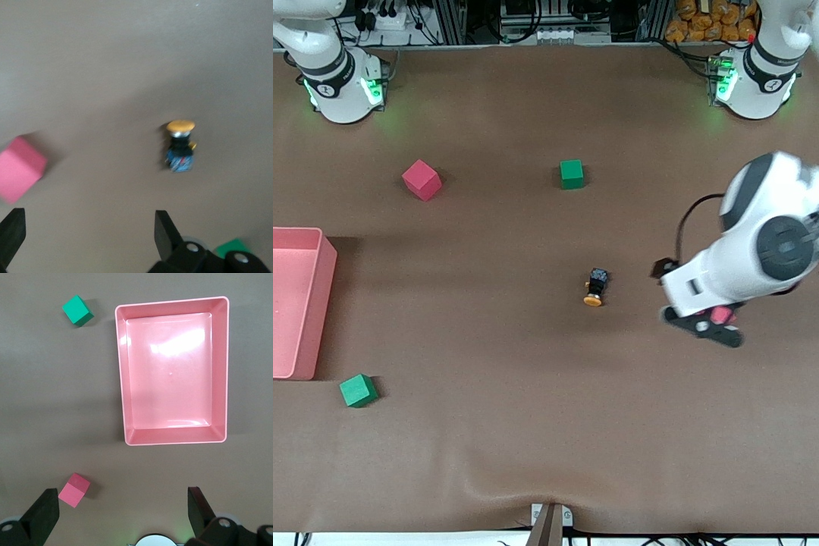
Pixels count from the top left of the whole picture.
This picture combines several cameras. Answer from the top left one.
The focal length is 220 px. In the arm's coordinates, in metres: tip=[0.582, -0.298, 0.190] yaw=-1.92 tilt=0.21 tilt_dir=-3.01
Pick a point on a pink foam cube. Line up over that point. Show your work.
Pink foam cube: at (12, 177)
Where the gripper would land: (85, 145)
Error right in the picture ≈ -0.100 m
Error up in the picture ≈ -0.021 m
Picture right, in the arm's axes = (cos(yaw), sin(yaw)) = (cos(-1.92), sin(-1.92)) = (-0.342, -0.940)
Picture up, in the arm's axes = (-sin(yaw), cos(yaw)) = (0.940, -0.342)
Move = error right × picture right + error up × picture up = -0.100 × (-0.342, -0.940) + (-0.021) × (0.940, -0.342) = (0.014, 0.101) m
New position = tip + move = (0.582, -0.298) + (0.014, 0.101) = (0.596, -0.197) m
Distance to move = √(0.014² + 0.101²) = 0.102 m
Lined up before moving (within 0.02 m)? 0.102 ≥ 0.02, so no
